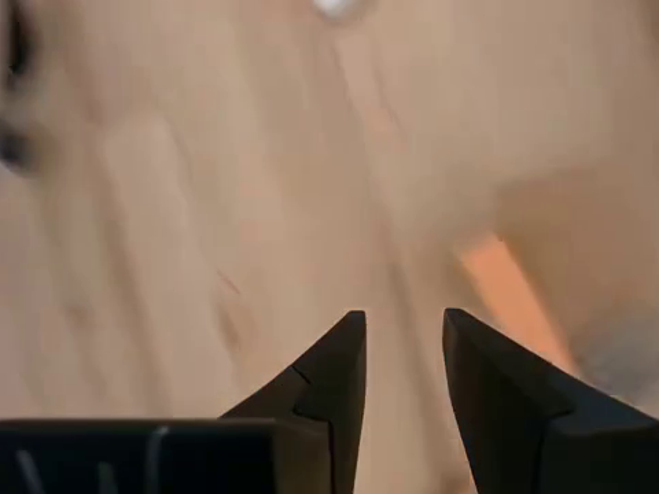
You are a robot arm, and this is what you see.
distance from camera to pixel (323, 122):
192 mm
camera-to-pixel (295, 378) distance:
70 mm
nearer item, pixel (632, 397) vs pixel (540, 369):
pixel (540, 369)
